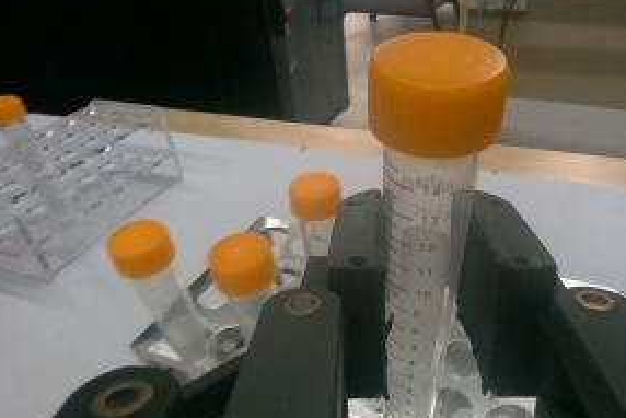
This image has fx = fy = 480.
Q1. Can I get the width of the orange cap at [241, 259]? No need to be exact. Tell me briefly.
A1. I'd put it at 20 mm.

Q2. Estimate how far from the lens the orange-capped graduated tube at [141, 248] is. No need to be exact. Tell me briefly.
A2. Estimated at 163 mm.

